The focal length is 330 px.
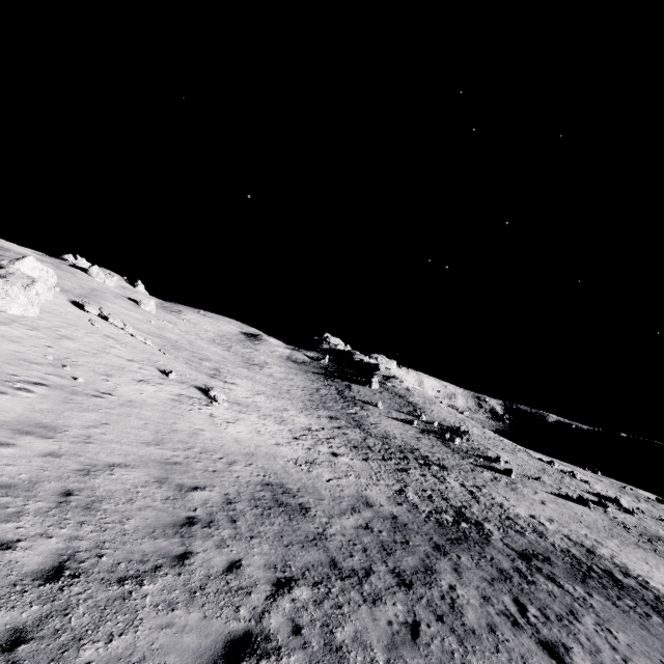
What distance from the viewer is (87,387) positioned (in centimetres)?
1525

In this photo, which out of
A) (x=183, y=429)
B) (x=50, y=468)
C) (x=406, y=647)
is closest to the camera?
(x=406, y=647)

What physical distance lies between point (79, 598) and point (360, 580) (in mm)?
6345

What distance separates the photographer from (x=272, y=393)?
43.3 m

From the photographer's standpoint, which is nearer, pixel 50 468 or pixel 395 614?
pixel 395 614

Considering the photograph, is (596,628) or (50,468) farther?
(596,628)

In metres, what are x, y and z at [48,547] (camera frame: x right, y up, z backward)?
(-4.92, -3.74, -5.76)

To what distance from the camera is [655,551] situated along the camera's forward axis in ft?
82.9

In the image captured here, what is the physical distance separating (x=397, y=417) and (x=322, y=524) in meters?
49.7

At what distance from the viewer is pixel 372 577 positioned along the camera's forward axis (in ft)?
29.8

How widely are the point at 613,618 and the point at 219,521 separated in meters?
13.9

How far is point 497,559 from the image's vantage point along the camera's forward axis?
1394 centimetres

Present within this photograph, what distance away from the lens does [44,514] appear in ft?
21.5

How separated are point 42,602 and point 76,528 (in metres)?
2.05

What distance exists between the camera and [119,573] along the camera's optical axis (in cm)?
585

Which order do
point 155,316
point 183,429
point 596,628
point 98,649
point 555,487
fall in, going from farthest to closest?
point 155,316, point 555,487, point 183,429, point 596,628, point 98,649

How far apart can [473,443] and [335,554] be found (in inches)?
2106

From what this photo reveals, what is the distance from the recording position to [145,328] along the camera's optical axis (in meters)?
44.2

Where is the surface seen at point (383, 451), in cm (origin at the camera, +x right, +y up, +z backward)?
(478, -1116, -3091)

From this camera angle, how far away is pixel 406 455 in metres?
32.3

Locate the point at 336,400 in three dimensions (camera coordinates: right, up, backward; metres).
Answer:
(0.83, -12.20, -58.69)

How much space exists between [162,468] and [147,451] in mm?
1237

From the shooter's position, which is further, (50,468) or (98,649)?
(50,468)
